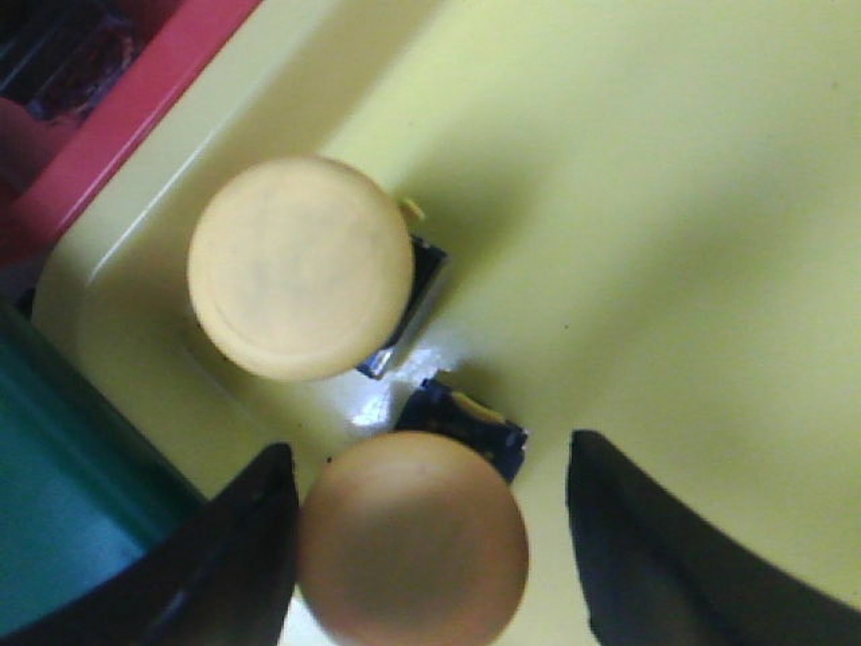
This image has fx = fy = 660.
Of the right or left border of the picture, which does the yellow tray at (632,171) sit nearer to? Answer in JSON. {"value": "right"}
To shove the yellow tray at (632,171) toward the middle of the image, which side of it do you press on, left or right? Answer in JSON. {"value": "right"}
